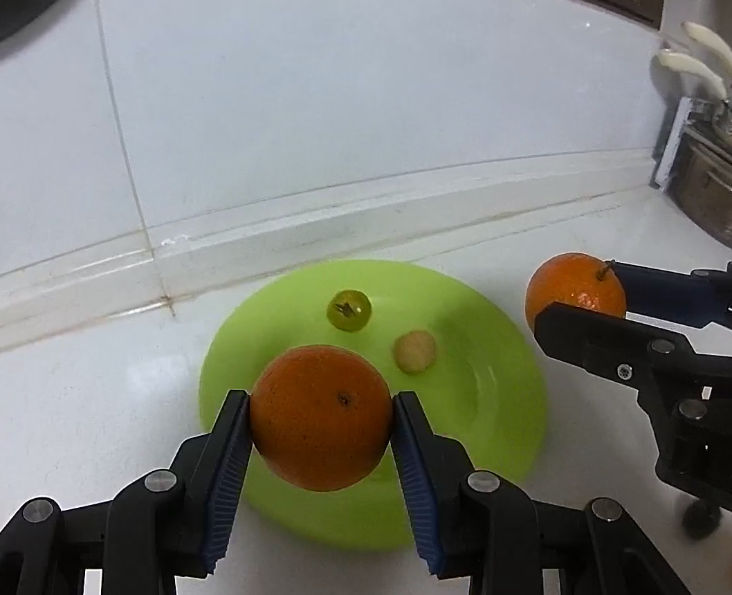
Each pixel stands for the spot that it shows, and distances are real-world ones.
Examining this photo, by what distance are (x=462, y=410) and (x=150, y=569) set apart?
0.753 ft

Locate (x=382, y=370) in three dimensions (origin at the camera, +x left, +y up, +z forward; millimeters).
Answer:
(-12, -48, 278)

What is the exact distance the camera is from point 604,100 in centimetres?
42.3

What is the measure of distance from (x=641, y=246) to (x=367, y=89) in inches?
14.62

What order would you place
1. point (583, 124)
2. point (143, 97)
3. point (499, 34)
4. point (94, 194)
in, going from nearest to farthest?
1. point (143, 97)
2. point (94, 194)
3. point (499, 34)
4. point (583, 124)

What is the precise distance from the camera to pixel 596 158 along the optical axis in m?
0.48

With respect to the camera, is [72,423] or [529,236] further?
[529,236]

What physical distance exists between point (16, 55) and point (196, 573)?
28.3 centimetres

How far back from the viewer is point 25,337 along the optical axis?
0.27 metres

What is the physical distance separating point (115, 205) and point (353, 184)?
7.53 inches

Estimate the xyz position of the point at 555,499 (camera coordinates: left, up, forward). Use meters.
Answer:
(-0.117, -0.121, 0.219)

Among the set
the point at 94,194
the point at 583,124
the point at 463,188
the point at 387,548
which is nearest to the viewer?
the point at 387,548

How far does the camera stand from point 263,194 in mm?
316

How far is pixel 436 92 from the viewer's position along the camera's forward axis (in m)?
0.32

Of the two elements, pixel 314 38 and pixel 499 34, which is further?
pixel 499 34

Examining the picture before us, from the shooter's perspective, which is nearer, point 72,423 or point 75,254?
point 72,423

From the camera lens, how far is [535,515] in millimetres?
70

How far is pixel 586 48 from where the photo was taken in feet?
1.17

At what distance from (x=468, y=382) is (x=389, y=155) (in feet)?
0.64

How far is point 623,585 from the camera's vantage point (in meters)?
0.05

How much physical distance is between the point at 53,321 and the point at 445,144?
0.37m

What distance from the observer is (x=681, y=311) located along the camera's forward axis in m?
0.12

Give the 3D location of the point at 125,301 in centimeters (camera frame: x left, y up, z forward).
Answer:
(18.9, -0.4, 29.8)
